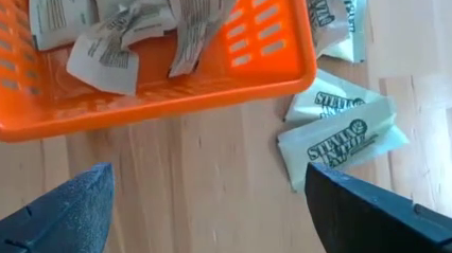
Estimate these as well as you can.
Camera-to-orange tray at (35, 104) range, in centimetres? 13.8 cm
Measure the sideways offset of the orange tray at (35, 104) from the jaws. In centimetres, please. left by 6.9 cm
Is the sweetener packet at (332, 95) less than 20 cm away from the gripper tips or not? yes
